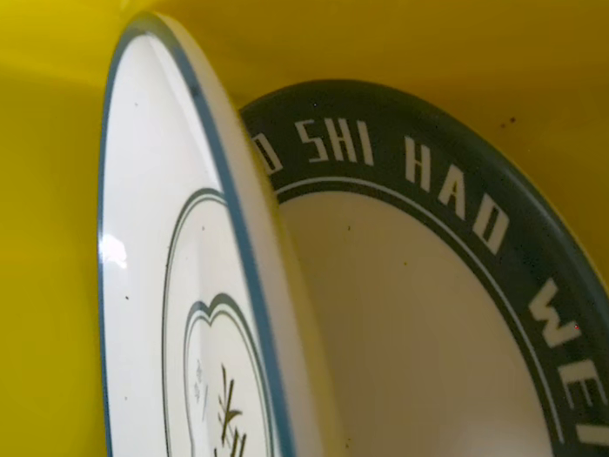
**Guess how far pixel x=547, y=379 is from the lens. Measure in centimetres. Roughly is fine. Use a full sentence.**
From the lens, pixel x=547, y=379 is about 11 cm away.

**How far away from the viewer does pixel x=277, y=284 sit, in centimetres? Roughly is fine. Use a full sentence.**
The range from the camera to pixel x=277, y=284 is 7 cm.

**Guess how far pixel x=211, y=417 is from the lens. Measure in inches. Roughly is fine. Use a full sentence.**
Pixel x=211, y=417 lies at roughly 6 in from the camera.

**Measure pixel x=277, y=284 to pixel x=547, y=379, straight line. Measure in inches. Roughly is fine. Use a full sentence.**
The 3D distance between pixel x=277, y=284 and pixel x=547, y=379 comes to 3 in.

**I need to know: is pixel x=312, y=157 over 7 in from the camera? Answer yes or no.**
no

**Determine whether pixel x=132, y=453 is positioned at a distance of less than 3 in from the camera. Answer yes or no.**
no

